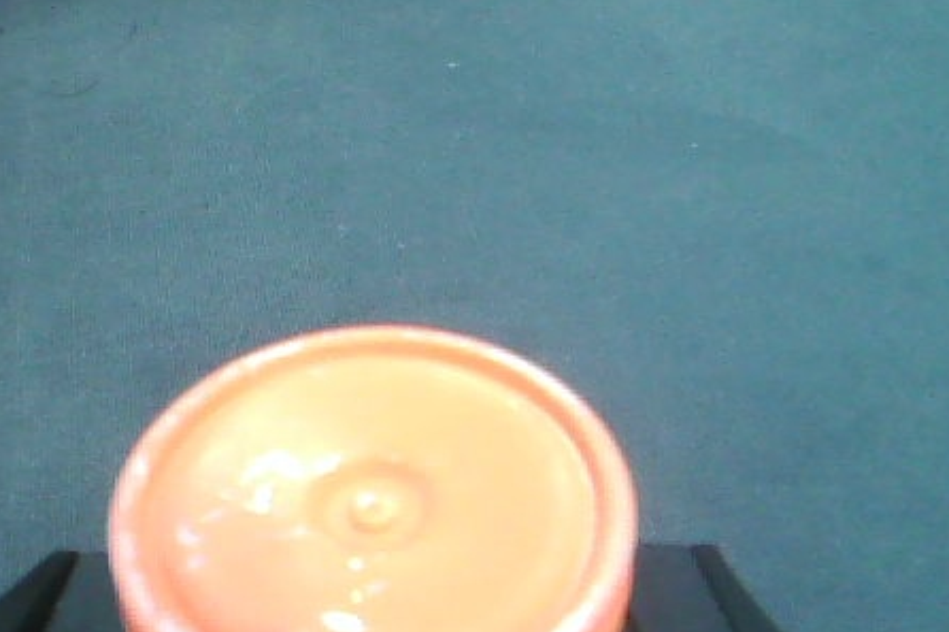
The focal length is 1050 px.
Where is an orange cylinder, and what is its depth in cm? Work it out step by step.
Pixel: (375, 528)
Edge pixels: (120, 600), (626, 600)
Size in pixels = 626 − 120 = 506 px
Physical size ≈ 4.1 cm
Distance from the camera = focal length × physical size / size in pixels = 1050 × 4.1 / 506 = 8.5 cm
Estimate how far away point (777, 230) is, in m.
0.62
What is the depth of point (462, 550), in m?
0.09
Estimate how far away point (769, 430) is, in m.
0.53
